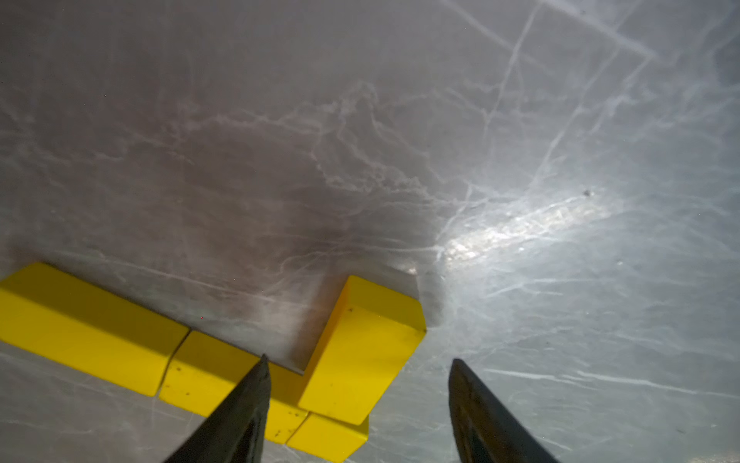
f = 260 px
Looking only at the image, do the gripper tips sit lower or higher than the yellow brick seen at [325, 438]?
The gripper tips are higher in the image.

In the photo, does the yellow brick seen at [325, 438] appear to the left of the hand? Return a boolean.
true

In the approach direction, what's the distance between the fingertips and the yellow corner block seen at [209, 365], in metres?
0.008 metres from the fingertips.

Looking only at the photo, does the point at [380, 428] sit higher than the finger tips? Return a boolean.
False.

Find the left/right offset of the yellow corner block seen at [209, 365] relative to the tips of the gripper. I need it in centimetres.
Just about 6.2 centimetres to the left.

